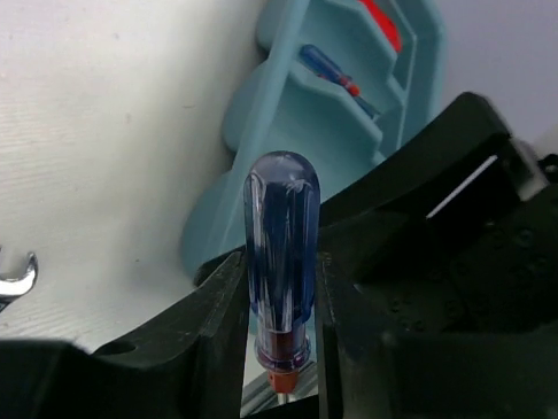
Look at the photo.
How far away does the blue-handled screwdriver located at (281,242) sit from the point where this was shot?
0.114 meters
Please tell me whether the surface at (239,287) or the surface at (12,69) is farther from the camera.
the surface at (12,69)
closer one? the surface at (310,79) / the surface at (253,225)
the surface at (253,225)
Depth check: which is nearer the camera, the surface at (518,310) or the surface at (183,2)?
the surface at (518,310)
Give me the direct distance from the surface at (310,79) to the blue-handled screwdriver located at (281,242).
0.366 meters
What's the depth of the surface at (542,288) in this frame?
0.133 meters
